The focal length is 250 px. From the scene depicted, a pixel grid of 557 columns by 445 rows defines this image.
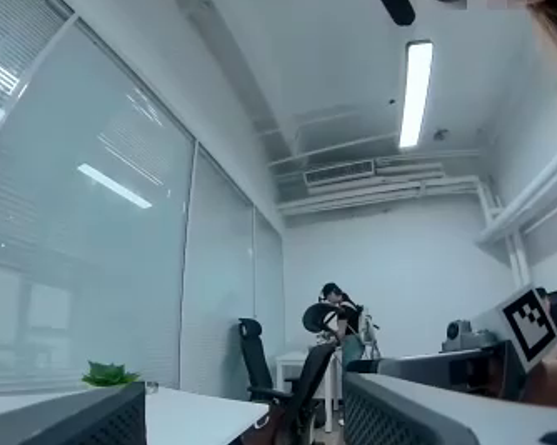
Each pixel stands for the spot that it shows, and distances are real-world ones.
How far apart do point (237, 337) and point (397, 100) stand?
10.030 feet

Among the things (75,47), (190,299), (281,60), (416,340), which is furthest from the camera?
(416,340)

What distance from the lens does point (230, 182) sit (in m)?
2.273

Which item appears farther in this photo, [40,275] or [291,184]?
[291,184]

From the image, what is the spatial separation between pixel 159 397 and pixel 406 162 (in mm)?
3777

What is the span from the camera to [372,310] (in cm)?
314.6

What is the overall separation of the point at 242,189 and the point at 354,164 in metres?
1.546

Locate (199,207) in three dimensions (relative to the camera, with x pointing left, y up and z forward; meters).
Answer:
(0.537, 0.109, 1.659)

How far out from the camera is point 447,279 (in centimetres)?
304.7

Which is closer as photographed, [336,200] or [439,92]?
[439,92]

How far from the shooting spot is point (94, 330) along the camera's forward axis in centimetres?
75.0

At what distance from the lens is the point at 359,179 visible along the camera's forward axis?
3.315 m

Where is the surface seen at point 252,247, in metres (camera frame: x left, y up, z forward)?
(0.258, -0.252, 2.517)

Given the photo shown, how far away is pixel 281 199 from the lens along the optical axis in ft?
12.774

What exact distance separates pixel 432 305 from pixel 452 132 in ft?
7.469

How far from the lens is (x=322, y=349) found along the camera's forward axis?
104.8 cm

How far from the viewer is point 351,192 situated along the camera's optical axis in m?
3.360

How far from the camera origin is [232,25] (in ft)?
6.181

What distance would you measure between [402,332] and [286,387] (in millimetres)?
1660

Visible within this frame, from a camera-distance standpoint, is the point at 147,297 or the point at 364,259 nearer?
the point at 147,297

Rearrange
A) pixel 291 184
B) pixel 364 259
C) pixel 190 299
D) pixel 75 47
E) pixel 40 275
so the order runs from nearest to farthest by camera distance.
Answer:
pixel 40 275
pixel 75 47
pixel 190 299
pixel 364 259
pixel 291 184

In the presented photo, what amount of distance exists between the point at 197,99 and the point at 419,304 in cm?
340.8

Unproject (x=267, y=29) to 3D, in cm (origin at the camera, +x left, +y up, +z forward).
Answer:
(4.6, 173.6, 199.5)
